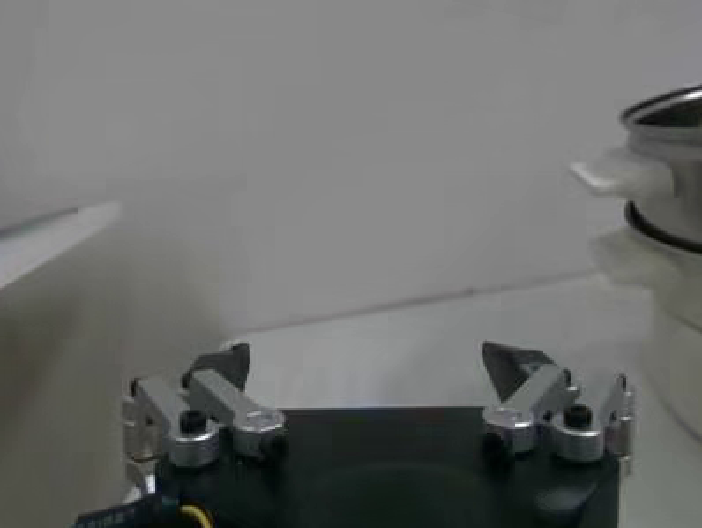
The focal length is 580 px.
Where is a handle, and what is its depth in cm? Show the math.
Position in the image: (632, 177)
Edges: (574, 173), (671, 173)
Size in the image = 671 - 574 = 97 px
Real size ≈ 6.1 cm
Distance = focal length · real size / size in the image = 580 · 6.1 / 97 = 36.5 cm
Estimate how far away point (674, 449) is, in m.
0.388
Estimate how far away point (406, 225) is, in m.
0.713
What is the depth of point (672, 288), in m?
0.360
